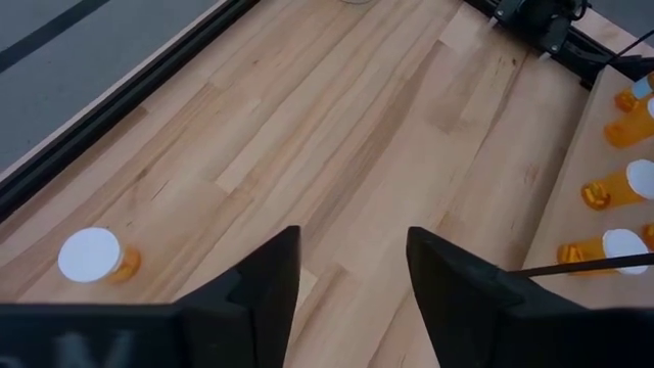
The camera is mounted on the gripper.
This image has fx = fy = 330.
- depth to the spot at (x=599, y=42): 61.1 centimeters.
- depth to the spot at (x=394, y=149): 44.8 centimeters.
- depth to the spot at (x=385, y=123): 45.9 centimeters.
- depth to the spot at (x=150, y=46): 144.8 centimeters.
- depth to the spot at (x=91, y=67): 136.0 centimeters.
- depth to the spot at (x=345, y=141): 43.7 centimeters.
